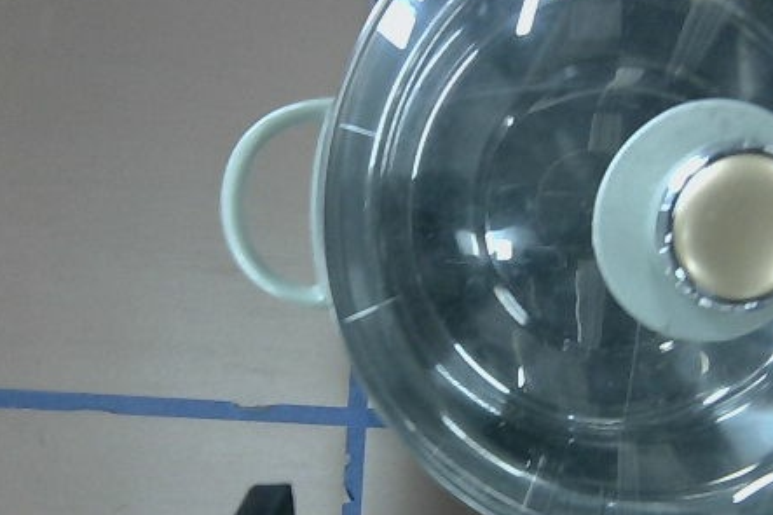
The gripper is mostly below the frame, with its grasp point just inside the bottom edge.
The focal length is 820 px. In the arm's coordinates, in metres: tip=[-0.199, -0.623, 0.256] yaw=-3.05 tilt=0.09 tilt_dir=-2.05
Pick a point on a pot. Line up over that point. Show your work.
Pot: at (669, 196)
Where the gripper would land: (494, 334)
Offset right in the image ≈ 0.042 m
Offset up in the image ≈ 0.058 m
Image right, in the arm's axes = (cos(yaw), sin(yaw)) = (cos(-3.05), sin(-3.05)) = (-0.996, -0.091)
Image up, in the arm's axes = (-sin(yaw), cos(yaw)) = (0.091, -0.996)
Move = offset right × image right + offset up × image up = 0.042 × (-0.996, -0.091) + 0.058 × (0.091, -0.996) = (-0.037, -0.062) m
New position = tip + move = (-0.199, -0.623) + (-0.037, -0.062) = (-0.236, -0.685) m
Distance to move = √((-0.037)² + (-0.062)²) = 0.072 m
Already lined up (within 0.02 m)? 0.072 ≥ 0.02, so no
